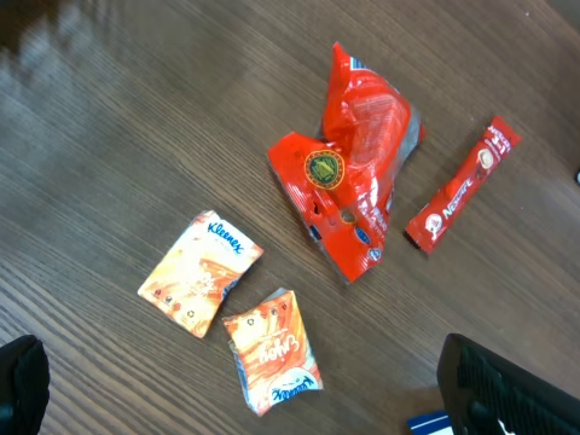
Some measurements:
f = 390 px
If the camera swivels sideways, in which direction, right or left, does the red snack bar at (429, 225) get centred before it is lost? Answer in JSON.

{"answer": "right"}

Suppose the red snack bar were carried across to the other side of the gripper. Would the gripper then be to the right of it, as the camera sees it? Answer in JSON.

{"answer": "yes"}

